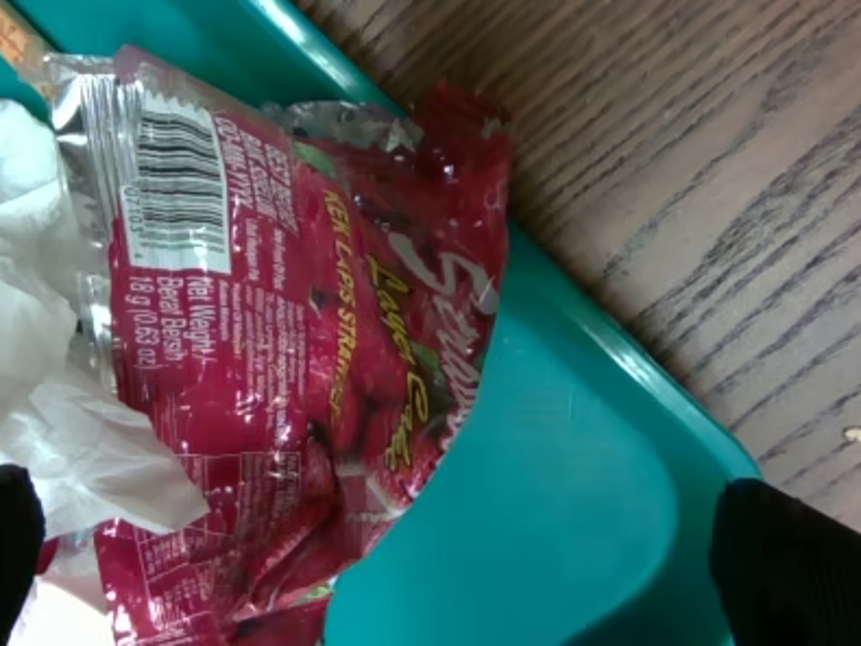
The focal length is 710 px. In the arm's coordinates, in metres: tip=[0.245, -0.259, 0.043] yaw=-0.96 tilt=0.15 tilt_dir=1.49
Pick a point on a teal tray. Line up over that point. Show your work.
Teal tray: pixel (543, 551)
Where the gripper would land: (385, 438)
Offset right in the image ≈ 0.033 m
Offset up in the image ≈ -0.051 m
Image right, in the arm's axes = (cos(yaw), sin(yaw)) = (cos(-0.96), sin(-0.96)) = (0.574, -0.819)
Image up, in the arm's axes = (-sin(yaw), cos(yaw)) = (0.819, 0.574)
Move = offset right · image right + offset up · image up = 0.033 · (0.574, -0.819) + (-0.051) · (0.819, 0.574) = (-0.023, -0.056) m
New position = tip + move = (0.245, -0.259) + (-0.023, -0.056) = (0.222, -0.315) m
Length of the move = √((-0.023)² + (-0.056)²) = 0.061 m
Lined up to begin with (within 0.02 m)? 0.061 ≥ 0.02, so no
